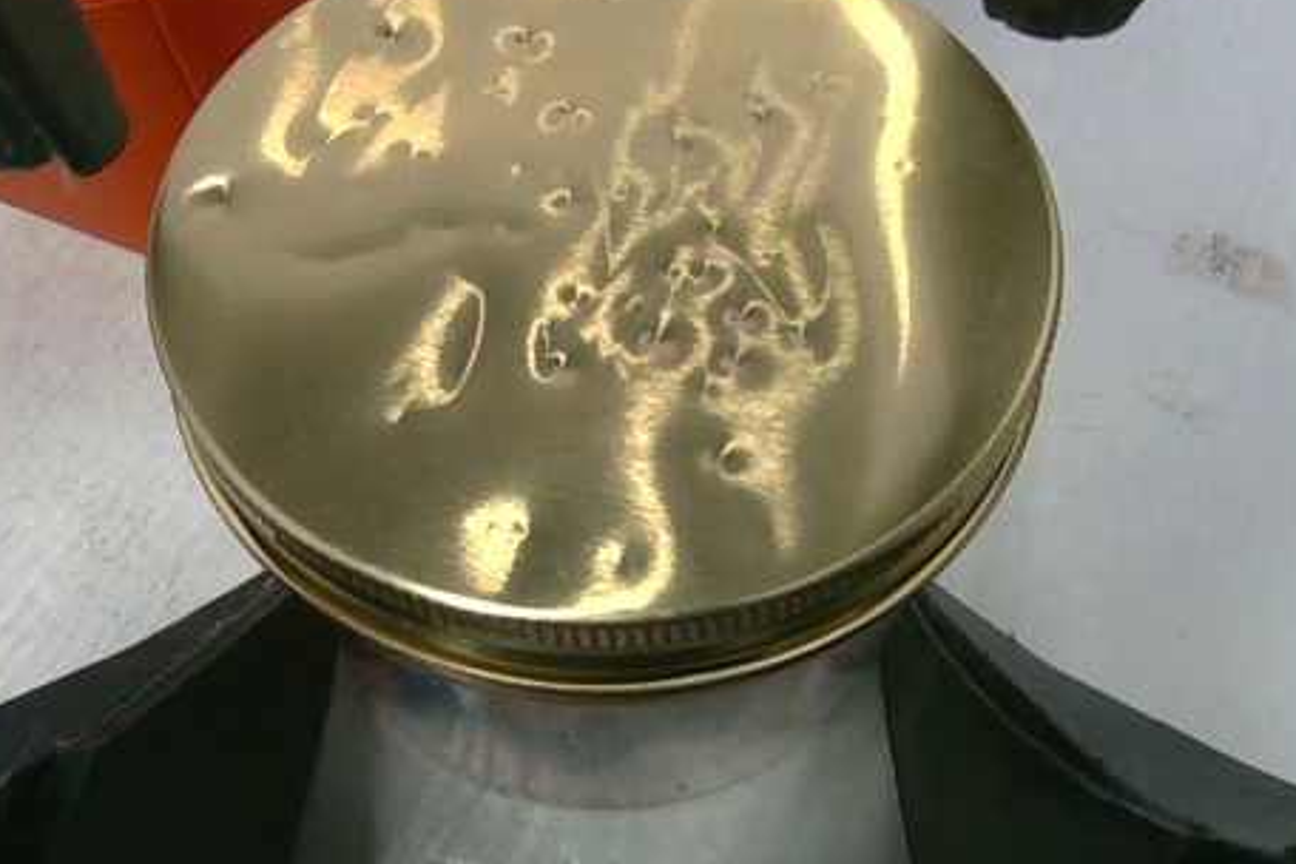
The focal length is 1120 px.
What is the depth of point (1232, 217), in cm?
18.3
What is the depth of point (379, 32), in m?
0.110
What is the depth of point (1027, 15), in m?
0.109
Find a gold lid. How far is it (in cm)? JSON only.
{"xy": [606, 257], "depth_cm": 9.7}
